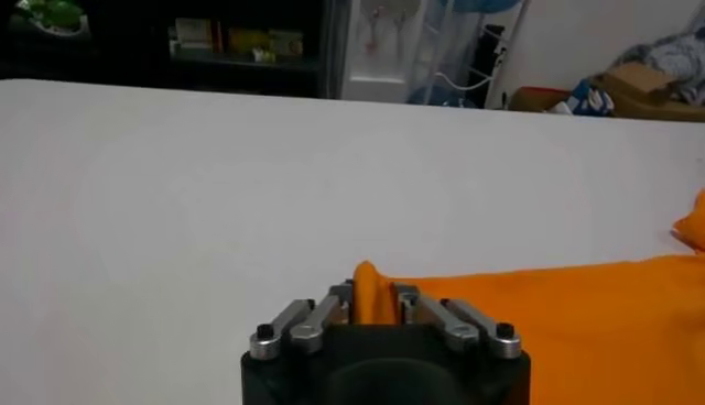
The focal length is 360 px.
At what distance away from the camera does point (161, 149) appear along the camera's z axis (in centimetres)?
32.0

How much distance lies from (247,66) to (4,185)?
4.299ft

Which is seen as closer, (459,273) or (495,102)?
(459,273)

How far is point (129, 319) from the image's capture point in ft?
0.641

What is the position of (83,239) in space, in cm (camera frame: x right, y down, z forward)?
(-17.6, 2.3, 23.2)

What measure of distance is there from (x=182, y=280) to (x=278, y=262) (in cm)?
5.9

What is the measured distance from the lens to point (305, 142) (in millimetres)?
364

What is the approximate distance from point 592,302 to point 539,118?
1.029 feet

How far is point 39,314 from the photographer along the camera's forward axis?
0.627ft

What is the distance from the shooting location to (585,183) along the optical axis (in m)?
0.379

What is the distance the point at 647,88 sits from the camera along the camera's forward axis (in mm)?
1823

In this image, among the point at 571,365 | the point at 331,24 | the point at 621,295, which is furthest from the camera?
the point at 331,24

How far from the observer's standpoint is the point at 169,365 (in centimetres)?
18.0

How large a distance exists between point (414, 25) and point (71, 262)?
145.0cm

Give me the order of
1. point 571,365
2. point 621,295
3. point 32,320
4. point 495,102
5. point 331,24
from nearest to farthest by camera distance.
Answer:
point 32,320 < point 571,365 < point 621,295 < point 331,24 < point 495,102

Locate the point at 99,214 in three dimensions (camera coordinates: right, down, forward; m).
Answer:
(-0.178, 0.007, 0.251)

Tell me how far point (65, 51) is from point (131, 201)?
4.286 ft

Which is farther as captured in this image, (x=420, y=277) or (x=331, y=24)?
(x=331, y=24)

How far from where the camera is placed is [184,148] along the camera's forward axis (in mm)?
327

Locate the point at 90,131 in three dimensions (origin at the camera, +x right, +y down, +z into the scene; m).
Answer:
(-0.239, -0.066, 0.325)

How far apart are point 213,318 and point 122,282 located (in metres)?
0.061

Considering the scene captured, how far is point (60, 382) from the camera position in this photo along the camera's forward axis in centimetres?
16.8

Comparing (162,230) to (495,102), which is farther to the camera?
(495,102)
